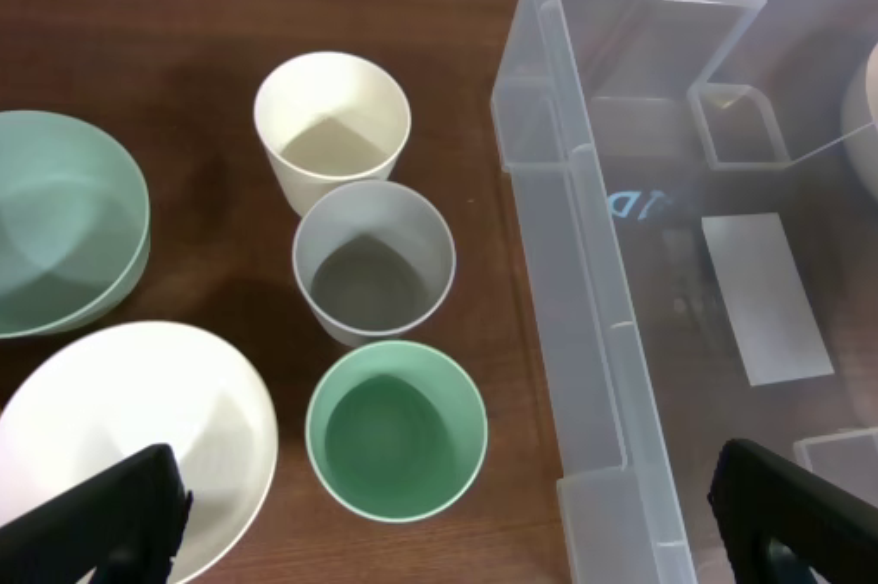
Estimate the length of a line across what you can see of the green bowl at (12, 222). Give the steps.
True span: about 11.7 cm
Edge pixels: (25, 111), (25, 336)
Span in the image = 336 - 111 = 225 px
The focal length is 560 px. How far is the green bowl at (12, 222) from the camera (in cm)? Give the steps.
Distance = focal length * true span / span in the image = 560 * 11.7 / 225 = 29.1 cm
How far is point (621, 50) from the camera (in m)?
0.391
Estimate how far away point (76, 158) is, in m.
0.311
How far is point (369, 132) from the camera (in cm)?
34.1
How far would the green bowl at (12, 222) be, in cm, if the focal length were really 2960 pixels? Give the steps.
Distance = focal length * true span / span in the image = 2960 * 11.7 / 225 = 153.9 cm
